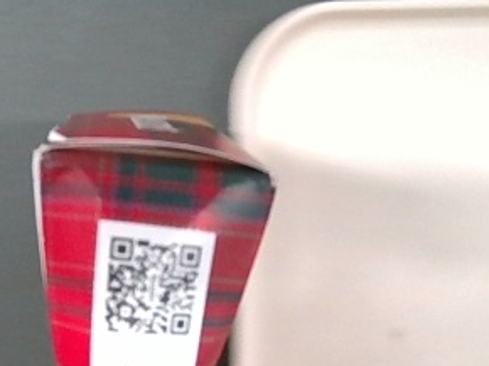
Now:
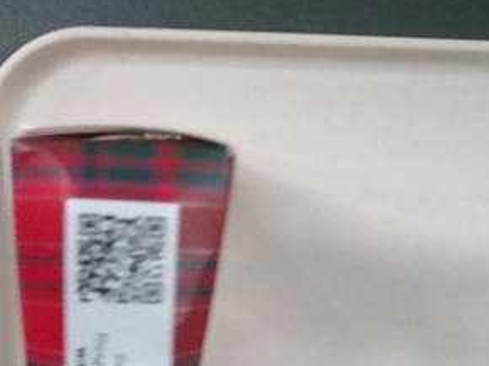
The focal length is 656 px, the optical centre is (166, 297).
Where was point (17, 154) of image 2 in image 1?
moved
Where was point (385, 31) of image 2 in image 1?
out of view
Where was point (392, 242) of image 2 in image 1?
out of view
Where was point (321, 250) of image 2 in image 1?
out of view
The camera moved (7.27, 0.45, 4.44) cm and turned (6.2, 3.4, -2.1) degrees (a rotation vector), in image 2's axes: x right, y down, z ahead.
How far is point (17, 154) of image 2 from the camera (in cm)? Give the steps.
Same point in image 1: it moved, so can't triangulate
Depth ≈ 10.8 cm
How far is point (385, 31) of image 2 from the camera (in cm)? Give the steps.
Same point in image 1: out of view, so can't triangulate
Depth ≈ 20.8 cm
